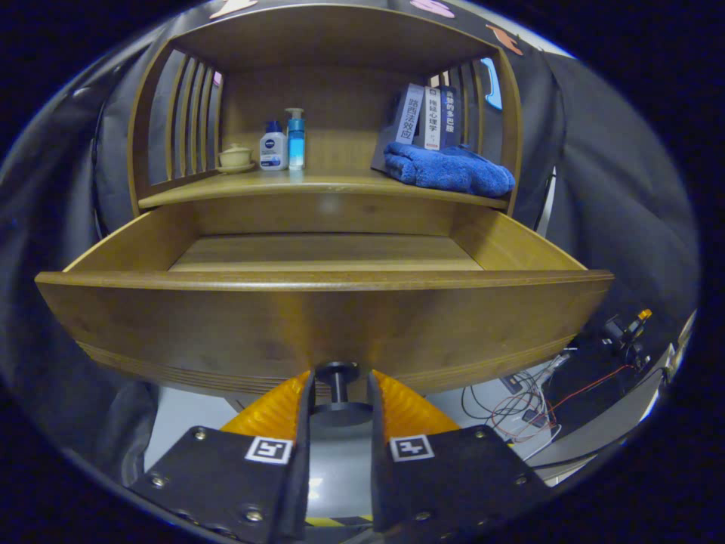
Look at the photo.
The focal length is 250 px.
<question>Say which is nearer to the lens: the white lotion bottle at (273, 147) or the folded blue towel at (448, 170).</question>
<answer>The folded blue towel.</answer>
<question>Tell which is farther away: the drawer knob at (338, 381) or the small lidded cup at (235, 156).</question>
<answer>The small lidded cup.</answer>
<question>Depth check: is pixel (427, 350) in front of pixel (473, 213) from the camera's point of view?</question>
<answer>Yes.</answer>
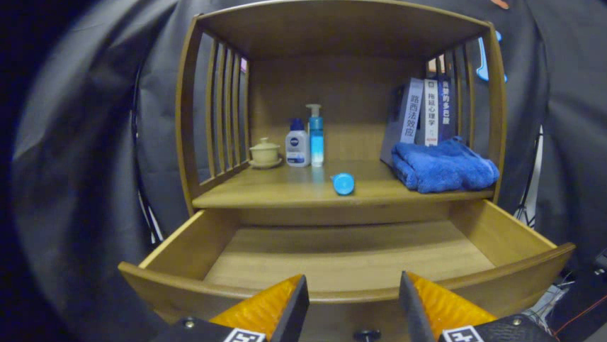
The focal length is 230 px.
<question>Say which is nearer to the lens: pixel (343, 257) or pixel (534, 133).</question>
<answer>Pixel (343, 257).</answer>
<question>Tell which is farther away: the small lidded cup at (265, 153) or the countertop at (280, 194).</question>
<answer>The small lidded cup.</answer>
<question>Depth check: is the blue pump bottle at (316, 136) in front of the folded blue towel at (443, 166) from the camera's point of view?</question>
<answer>No.</answer>
